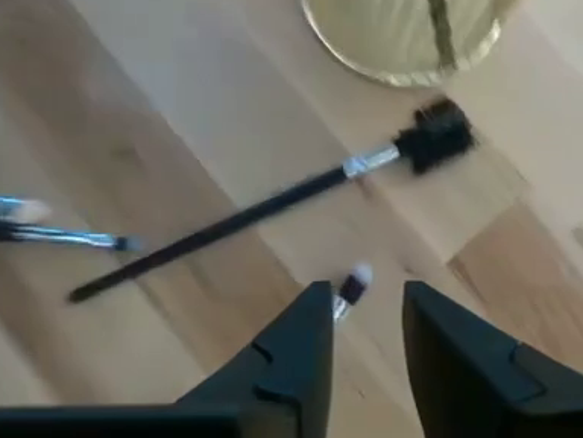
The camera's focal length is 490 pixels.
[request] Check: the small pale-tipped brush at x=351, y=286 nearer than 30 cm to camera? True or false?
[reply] true
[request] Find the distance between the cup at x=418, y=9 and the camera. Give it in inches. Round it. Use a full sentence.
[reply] The cup at x=418, y=9 lies at roughly 7 in from the camera.
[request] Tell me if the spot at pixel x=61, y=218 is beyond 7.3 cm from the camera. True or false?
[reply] true
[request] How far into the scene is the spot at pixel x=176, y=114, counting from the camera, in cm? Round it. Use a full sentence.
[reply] The spot at pixel x=176, y=114 lies at roughly 18 cm from the camera.
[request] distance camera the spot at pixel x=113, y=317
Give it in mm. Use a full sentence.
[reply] The camera is separated from the spot at pixel x=113, y=317 by 173 mm.
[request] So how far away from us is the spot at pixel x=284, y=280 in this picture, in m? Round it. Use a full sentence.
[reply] The depth of the spot at pixel x=284, y=280 is 0.17 m.
